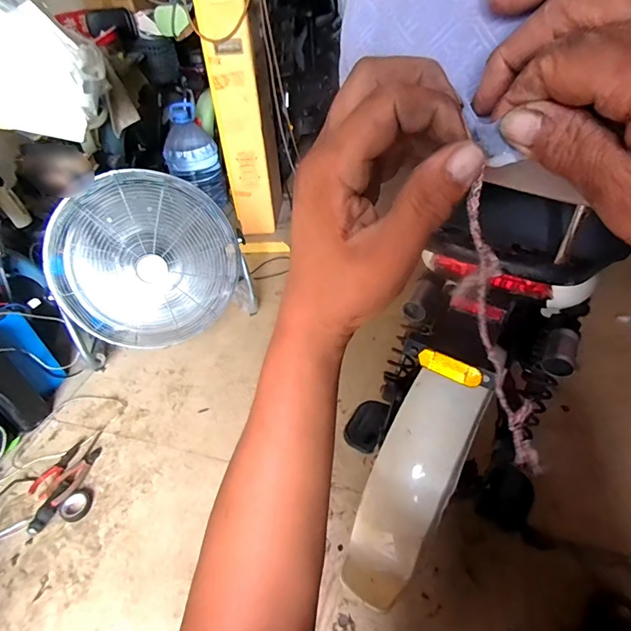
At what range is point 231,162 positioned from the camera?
1.522m

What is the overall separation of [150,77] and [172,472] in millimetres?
1800

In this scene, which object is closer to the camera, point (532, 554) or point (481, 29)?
point (481, 29)

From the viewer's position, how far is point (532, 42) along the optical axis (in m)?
0.174

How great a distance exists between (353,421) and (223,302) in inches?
25.52

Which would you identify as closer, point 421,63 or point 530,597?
point 421,63

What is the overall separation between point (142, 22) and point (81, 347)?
1473 mm

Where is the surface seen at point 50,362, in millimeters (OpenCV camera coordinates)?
(-759, 134, 1155)

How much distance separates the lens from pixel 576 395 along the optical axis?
3.363 ft

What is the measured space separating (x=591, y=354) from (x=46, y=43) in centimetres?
155.4

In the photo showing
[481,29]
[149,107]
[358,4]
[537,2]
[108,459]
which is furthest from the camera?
[149,107]

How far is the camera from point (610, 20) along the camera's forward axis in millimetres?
149

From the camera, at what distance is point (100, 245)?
1133 millimetres

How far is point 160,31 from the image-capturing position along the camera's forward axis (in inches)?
69.11

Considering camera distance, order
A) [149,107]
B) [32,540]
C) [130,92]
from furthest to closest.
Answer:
[149,107]
[130,92]
[32,540]

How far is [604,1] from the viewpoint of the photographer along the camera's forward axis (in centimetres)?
15.0

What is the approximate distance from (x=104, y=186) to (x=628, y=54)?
1.197 m

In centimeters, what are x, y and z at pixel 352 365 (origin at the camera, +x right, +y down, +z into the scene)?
(10.7, 14.3, 116.5)

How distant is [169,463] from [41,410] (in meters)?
0.428

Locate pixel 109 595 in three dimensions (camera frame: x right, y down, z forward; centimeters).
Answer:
(-39.8, 54.1, 78.0)

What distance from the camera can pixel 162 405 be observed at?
3.702ft

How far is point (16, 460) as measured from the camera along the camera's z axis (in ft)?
3.358
